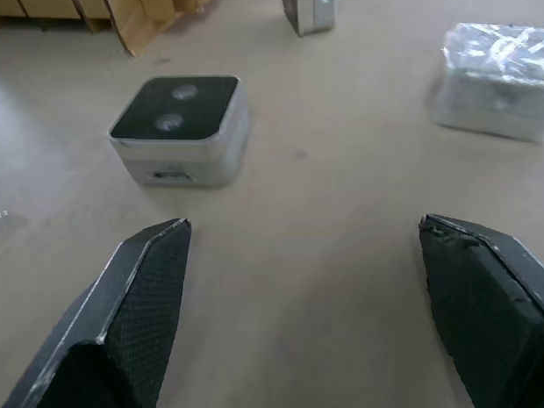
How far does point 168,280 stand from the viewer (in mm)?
82

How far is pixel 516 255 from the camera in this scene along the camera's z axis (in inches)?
2.62

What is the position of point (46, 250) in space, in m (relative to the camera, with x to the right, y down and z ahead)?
(-0.074, 0.015, 0.113)

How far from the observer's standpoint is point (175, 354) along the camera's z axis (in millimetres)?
87

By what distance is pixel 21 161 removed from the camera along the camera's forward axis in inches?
5.62

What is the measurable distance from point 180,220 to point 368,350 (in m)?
0.062

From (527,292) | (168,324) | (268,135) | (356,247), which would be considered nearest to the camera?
(527,292)

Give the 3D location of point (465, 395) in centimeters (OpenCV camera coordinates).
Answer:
(4.4, 4.3, 7.7)

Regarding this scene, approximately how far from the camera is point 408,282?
0.314ft

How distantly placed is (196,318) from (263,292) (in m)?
0.020

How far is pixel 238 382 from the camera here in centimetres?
8.2

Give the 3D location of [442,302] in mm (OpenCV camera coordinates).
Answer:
(40, 23, 81)

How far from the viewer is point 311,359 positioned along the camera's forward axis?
85 millimetres

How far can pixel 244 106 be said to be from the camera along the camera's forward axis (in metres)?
0.139

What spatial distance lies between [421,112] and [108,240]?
0.427ft

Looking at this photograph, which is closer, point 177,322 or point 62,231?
point 177,322

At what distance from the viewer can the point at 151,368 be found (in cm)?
6.7

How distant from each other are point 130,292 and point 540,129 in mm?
145

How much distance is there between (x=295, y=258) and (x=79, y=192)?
0.286ft

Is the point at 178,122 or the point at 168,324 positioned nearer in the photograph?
the point at 168,324

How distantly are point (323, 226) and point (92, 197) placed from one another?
0.281 ft

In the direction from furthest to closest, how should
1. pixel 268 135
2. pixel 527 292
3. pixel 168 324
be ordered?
pixel 268 135, pixel 168 324, pixel 527 292

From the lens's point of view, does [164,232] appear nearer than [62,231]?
Yes
